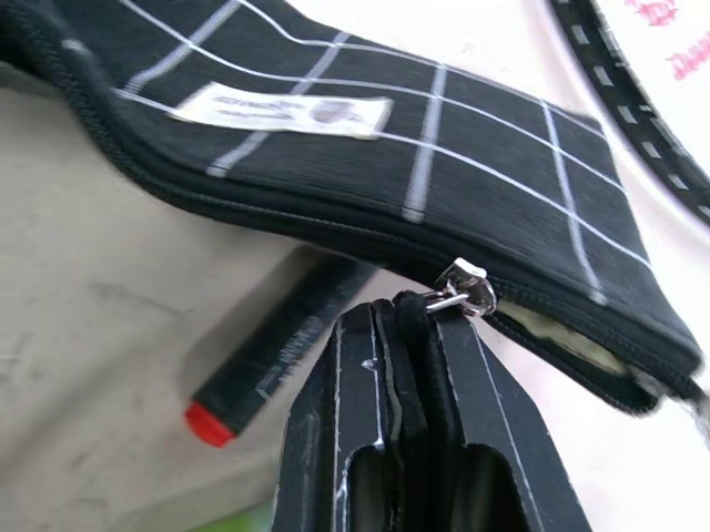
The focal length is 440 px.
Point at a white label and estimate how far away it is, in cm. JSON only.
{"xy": [220, 105], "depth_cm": 11.0}
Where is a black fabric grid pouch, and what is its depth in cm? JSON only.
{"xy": [477, 172], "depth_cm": 10.5}
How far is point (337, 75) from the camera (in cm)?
13.1
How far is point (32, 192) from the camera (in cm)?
11.9
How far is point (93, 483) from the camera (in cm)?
11.1
